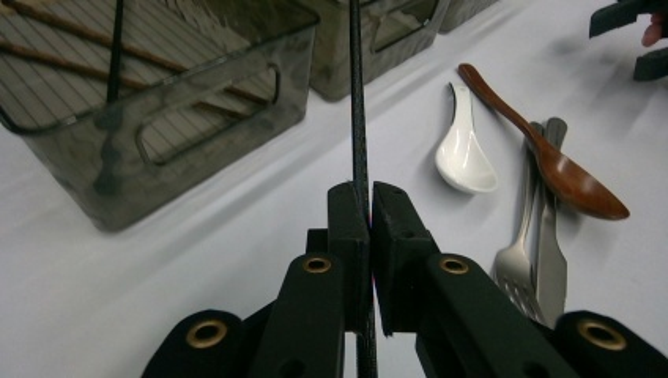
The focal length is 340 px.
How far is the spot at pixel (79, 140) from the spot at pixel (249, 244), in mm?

Roughly 93 mm.

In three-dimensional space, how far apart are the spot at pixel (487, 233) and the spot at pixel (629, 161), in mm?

The distance is about 164 mm.

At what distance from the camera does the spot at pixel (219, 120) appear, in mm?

237 mm or so.

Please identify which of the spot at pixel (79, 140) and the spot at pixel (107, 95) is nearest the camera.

The spot at pixel (79, 140).

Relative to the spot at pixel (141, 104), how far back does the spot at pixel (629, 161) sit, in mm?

It's 133 mm farther away.

